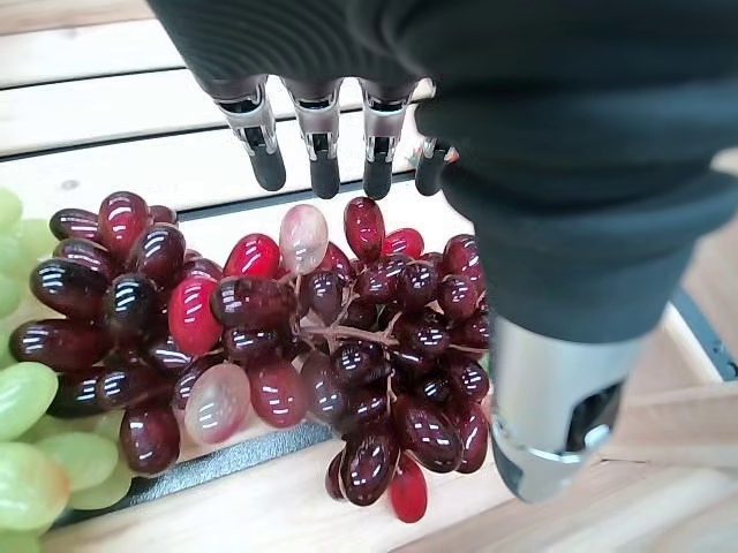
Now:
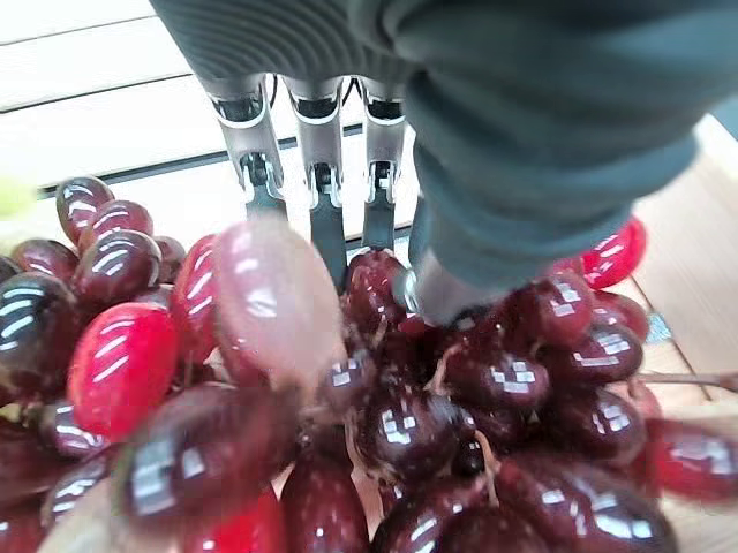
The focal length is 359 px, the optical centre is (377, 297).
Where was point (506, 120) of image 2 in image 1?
on the gripper
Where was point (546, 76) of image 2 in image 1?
on the gripper
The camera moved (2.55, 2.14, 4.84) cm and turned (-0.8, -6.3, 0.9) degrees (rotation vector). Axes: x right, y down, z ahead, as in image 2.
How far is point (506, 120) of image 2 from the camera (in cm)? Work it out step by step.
In image 1: it moves with the camera, so can't triangulate
Depth by eye ≈ 5.1 cm
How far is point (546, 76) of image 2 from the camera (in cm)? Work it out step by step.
In image 1: it moves with the camera, so can't triangulate
Depth by eye ≈ 4.4 cm
